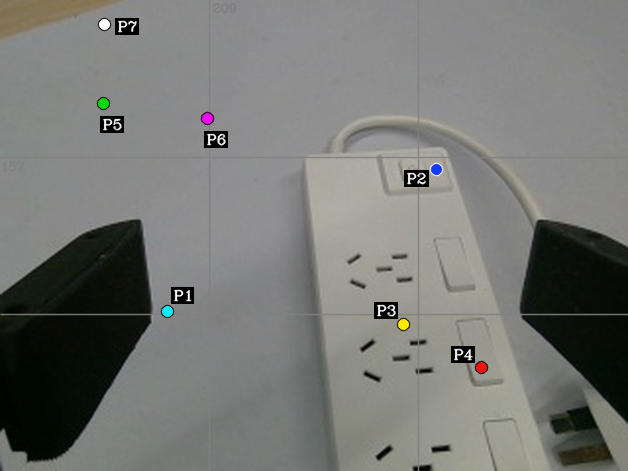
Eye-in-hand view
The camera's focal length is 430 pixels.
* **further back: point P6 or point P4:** Point P6.
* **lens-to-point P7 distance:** 343 mm.
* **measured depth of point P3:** 199 mm.
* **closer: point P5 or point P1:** Point P1.
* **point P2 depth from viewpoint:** 242 mm.
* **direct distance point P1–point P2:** 167 mm.
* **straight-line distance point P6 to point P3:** 194 mm.
